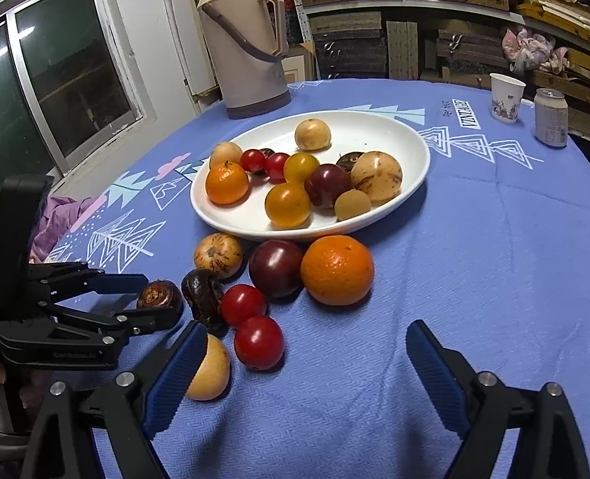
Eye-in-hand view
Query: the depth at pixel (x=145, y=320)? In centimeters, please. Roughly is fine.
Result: 16 centimeters.
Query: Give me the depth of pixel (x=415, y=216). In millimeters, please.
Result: 221 millimeters.
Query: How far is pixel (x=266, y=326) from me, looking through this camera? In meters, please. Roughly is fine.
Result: 0.15 meters.
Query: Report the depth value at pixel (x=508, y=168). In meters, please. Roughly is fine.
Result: 0.24 meters.
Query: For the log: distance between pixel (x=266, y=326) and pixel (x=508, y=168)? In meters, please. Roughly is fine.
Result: 0.33 meters.
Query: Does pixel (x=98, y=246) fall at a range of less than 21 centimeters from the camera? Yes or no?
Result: No.
